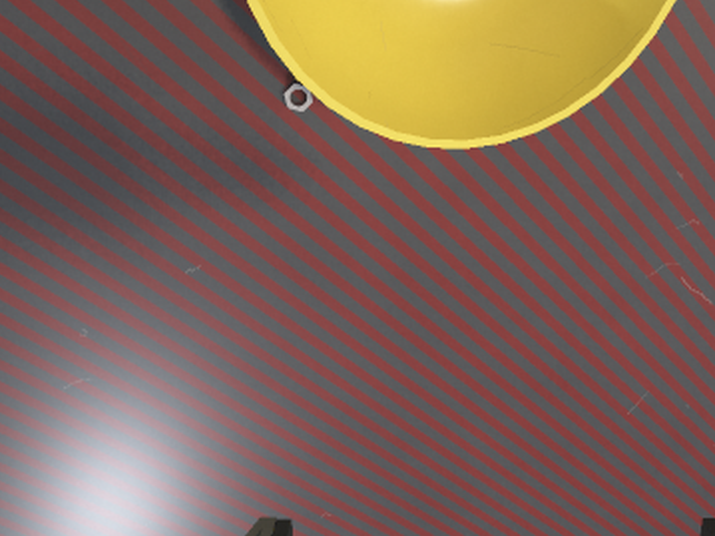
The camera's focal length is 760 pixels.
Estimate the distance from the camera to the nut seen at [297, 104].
Looks like 11.4 inches.

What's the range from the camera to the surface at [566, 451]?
Close to 16.4 inches.

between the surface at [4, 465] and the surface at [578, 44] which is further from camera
the surface at [4, 465]

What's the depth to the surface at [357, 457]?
About 15.5 inches.

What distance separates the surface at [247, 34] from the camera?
That's 11.0 inches.

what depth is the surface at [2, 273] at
The camera is 12.3 inches from the surface at [2, 273].

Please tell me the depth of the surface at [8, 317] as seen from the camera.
Looks like 12.7 inches.

